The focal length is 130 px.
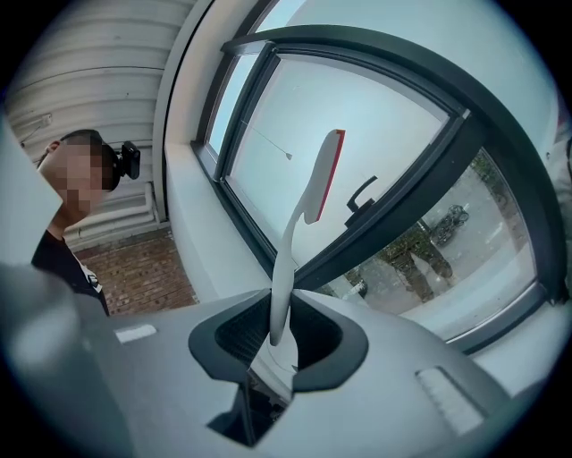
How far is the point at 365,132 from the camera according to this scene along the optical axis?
0.335 m

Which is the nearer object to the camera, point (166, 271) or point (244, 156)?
point (244, 156)

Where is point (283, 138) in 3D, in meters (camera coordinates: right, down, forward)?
(-0.012, -0.369, 0.531)

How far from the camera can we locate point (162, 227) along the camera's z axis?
1.357 meters

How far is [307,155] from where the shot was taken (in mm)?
483

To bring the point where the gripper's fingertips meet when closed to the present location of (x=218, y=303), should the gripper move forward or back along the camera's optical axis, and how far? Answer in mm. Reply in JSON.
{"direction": "back", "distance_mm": 32}

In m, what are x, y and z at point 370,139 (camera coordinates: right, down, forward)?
(0.254, -0.252, 0.333)

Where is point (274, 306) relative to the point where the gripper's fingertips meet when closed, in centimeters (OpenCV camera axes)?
(-0.2, 1.2, -1.0)

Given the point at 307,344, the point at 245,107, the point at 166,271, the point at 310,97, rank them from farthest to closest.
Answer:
1. the point at 166,271
2. the point at 245,107
3. the point at 310,97
4. the point at 307,344

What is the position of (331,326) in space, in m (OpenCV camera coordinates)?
(0.024, 0.057, 0.061)

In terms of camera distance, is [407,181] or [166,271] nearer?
[407,181]

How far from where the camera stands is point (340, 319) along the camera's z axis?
2.41 inches

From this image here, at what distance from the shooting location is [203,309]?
0.066 meters

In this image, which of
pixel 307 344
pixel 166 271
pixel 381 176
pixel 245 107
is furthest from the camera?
pixel 166 271

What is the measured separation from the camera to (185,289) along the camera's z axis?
1.142 meters

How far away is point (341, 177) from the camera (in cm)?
42.0

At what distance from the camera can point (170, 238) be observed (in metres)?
1.367

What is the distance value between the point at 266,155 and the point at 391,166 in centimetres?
52.2

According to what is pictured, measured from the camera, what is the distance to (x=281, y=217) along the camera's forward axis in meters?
0.641

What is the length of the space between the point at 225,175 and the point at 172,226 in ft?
3.482

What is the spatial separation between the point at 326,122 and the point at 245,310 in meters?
0.550

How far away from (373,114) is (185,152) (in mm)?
1278

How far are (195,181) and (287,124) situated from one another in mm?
667

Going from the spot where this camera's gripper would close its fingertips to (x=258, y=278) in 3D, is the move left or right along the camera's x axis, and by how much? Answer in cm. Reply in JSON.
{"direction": "left", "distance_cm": 12.0}

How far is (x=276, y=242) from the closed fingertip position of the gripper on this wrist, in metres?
0.563

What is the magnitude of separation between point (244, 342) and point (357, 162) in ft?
1.571

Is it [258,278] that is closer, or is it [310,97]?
[310,97]
